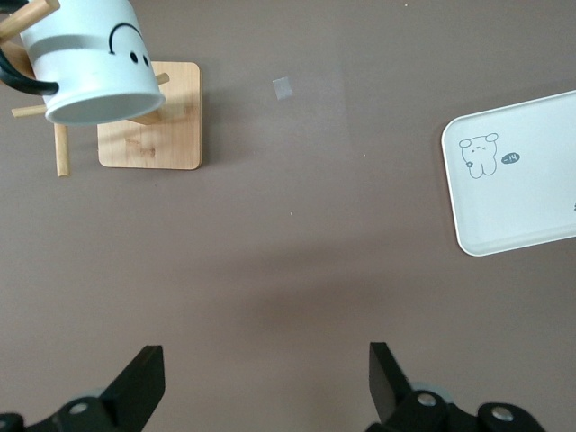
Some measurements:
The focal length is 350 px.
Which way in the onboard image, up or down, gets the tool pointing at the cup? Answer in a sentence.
The gripper should go up.
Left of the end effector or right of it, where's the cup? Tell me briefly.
left
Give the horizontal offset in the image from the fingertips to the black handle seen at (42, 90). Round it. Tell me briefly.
Roughly 16 centimeters to the left.
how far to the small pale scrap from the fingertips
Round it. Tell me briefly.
Around 45 centimeters, I'd say.
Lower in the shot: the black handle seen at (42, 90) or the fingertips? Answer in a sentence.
The fingertips are lower in the shot.
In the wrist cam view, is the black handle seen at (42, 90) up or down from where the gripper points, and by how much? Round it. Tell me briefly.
Looks like 14 centimeters up.
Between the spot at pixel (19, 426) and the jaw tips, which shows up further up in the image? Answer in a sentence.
The jaw tips are further up in the image.
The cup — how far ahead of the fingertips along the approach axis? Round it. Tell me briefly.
The cup: 10 centimeters.
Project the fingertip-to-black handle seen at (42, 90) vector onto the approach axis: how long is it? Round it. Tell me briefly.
Approximately 8 centimeters.
